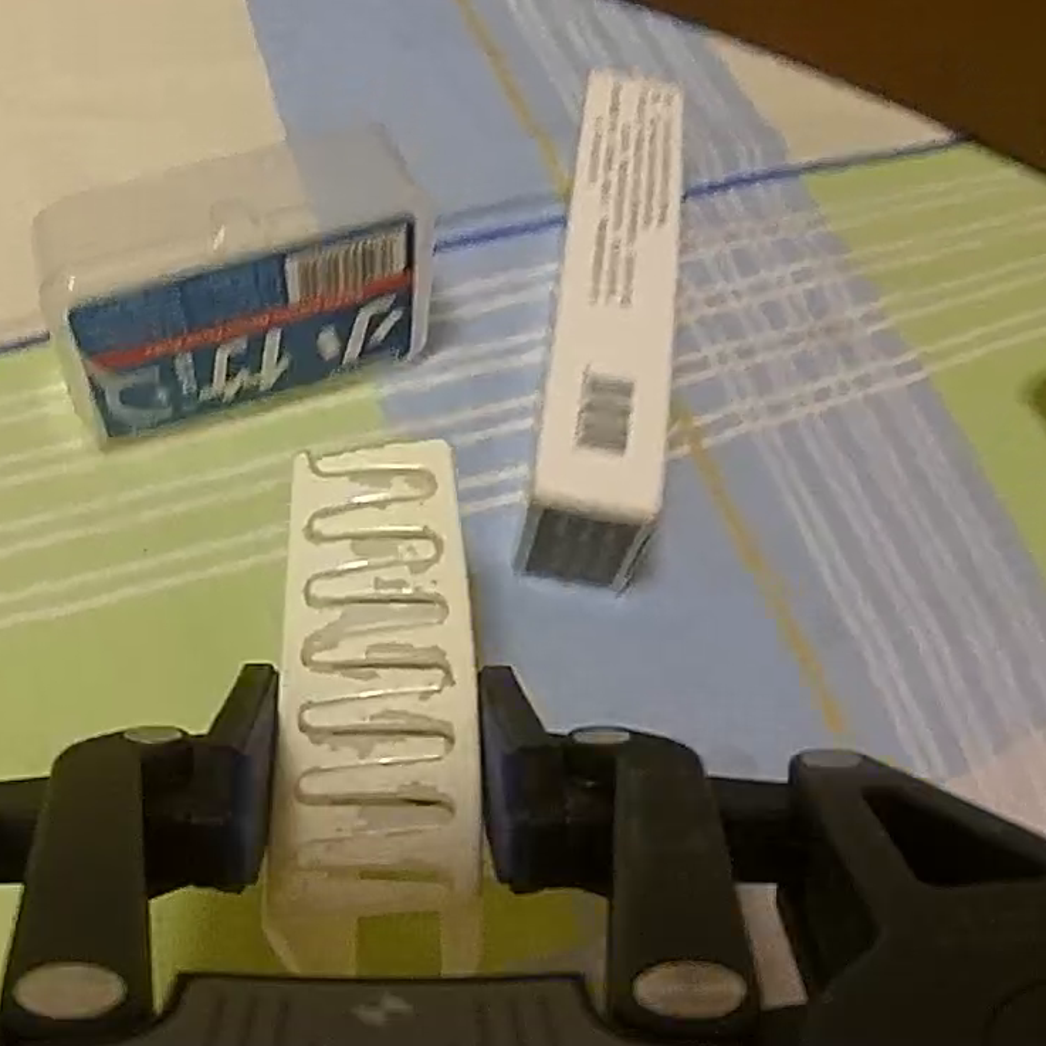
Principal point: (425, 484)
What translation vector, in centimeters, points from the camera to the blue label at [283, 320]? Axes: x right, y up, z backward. -2.2, 2.5, -23.0
